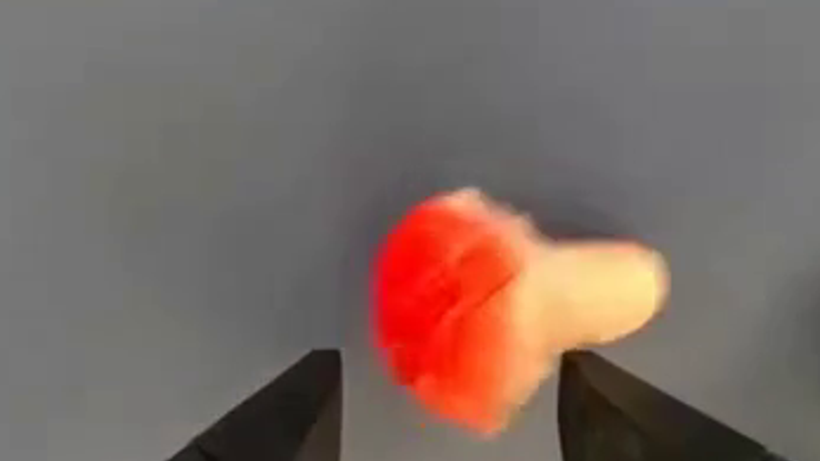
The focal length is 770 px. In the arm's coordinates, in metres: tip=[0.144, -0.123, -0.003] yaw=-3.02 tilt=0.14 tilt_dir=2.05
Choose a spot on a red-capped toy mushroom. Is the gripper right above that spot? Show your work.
Red-capped toy mushroom: at (504, 306)
Going straight down, the gripper lands at: (418, 339)
Offset right in the image: about 0.013 m
Offset up in the image: about 0.006 m
Image right, in the arm's axes = (cos(yaw), sin(yaw)) = (cos(-3.02), sin(-3.02)) = (-0.993, -0.121)
Image up, in the arm's axes = (-sin(yaw), cos(yaw)) = (0.121, -0.993)
Move = offset right * image right + offset up * image up = 0.013 * (-0.993, -0.121) + 0.006 * (0.121, -0.993) = (-0.012, -0.008) m
Goal = tip + move = (0.144, -0.123) + (-0.012, -0.008) = (0.132, -0.131) m
Length of the move = sqrt((-0.012)^2 + (-0.008)^2) = 0.014 m
Lined up (within 0.02 m)? 0.014 < 0.02, so yes
